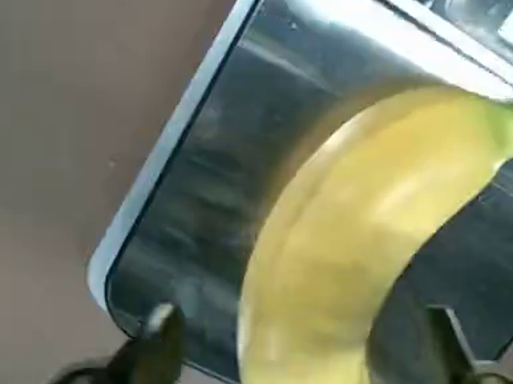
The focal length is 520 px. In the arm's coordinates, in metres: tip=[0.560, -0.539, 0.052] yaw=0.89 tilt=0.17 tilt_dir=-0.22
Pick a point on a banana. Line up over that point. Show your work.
Banana: pixel (343, 267)
Spot straight below the gripper: (304, 322)
Gap right in the image ~ 0.012 m
Gap up in the image ~ 0.019 m
Image right, in the arm's axes = (cos(yaw), sin(yaw)) = (cos(0.89), sin(0.89)) = (0.629, 0.777)
Image up, in the arm's axes = (-sin(yaw), cos(yaw)) = (-0.777, 0.629)
Move = gap right * image right + gap up * image up = 0.012 * (0.629, 0.777) + 0.019 * (-0.777, 0.629) = (-0.007, 0.021) m
Target = tip + move = (0.560, -0.539) + (-0.007, 0.021) = (0.553, -0.518) m
Distance to move = sqrt((-0.007)**2 + 0.021**2) = 0.022 m
Already lined up (within 0.02 m)? 0.022 >= 0.02, so no
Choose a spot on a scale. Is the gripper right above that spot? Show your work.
Scale: pixel (237, 161)
Spot straight below the gripper: (304, 322)
Gap right in the image ~ -0.021 m
Gap up in the image ~ 0.042 m
Image right, in the arm's axes = (cos(yaw), sin(yaw)) = (cos(0.89), sin(0.89)) = (0.629, 0.777)
Image up, in the arm's axes = (-sin(yaw), cos(yaw)) = (-0.777, 0.629)
Move = gap right * image right + gap up * image up = -0.021 * (0.629, 0.777) + 0.042 * (-0.777, 0.629) = (-0.046, 0.010) m
Target = tip + move = (0.560, -0.539) + (-0.046, 0.010) = (0.514, -0.529) m
Distance to move = sqrt((-0.046)**2 + 0.010**2) = 0.047 m
Lined up (within 0.02 m)? 0.047 >= 0.02, so no
